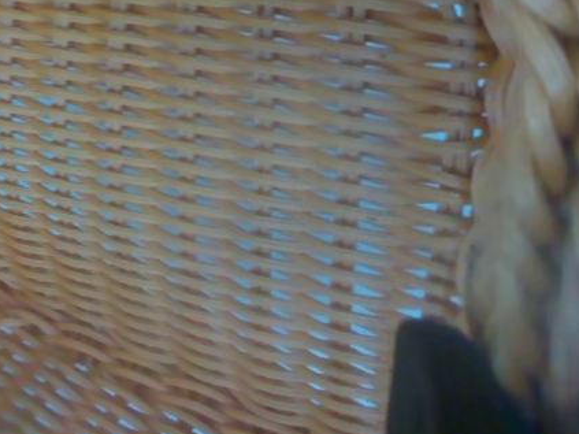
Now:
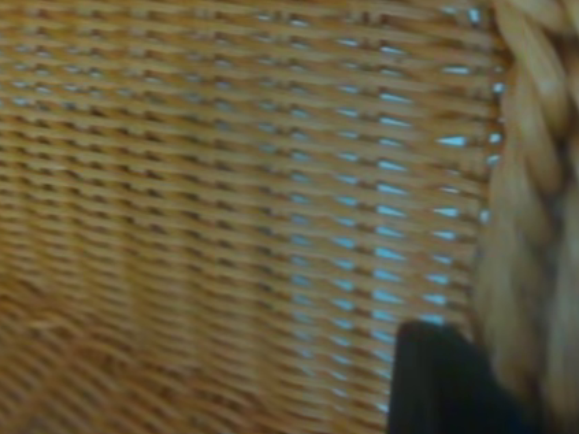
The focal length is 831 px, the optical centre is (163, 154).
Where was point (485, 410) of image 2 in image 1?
on the gripper
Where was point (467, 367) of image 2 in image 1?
on the gripper
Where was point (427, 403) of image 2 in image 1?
on the gripper
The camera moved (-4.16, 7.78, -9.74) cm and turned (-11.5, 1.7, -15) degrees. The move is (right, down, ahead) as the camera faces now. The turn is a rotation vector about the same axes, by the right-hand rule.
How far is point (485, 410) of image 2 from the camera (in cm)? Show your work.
Same point in image 1: it moves with the camera, so can't triangulate
Depth: about 9.5 cm
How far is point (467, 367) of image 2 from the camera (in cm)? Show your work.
Same point in image 1: it moves with the camera, so can't triangulate
Depth: about 10.5 cm
